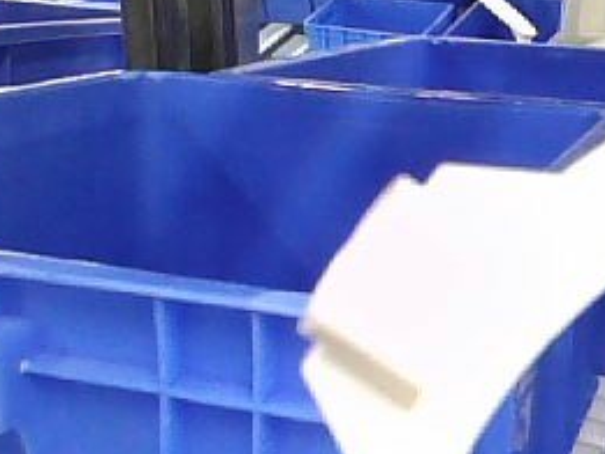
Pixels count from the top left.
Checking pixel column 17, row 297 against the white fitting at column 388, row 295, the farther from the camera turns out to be pixel column 17, row 297.
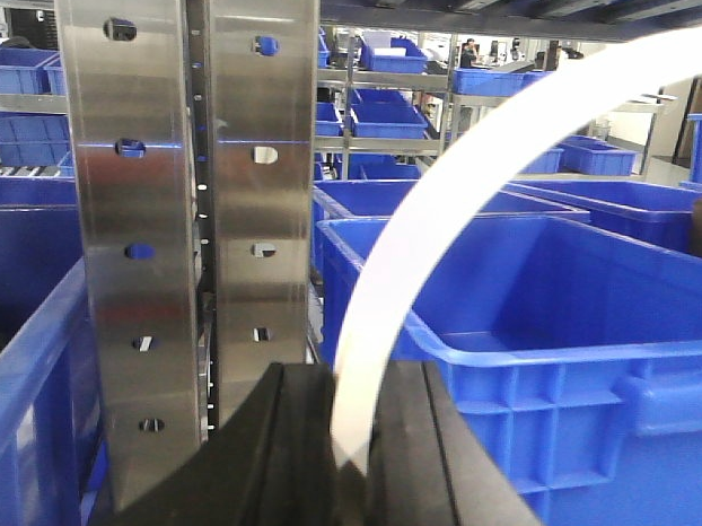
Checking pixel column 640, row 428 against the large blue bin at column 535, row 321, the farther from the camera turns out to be the large blue bin at column 535, row 321.
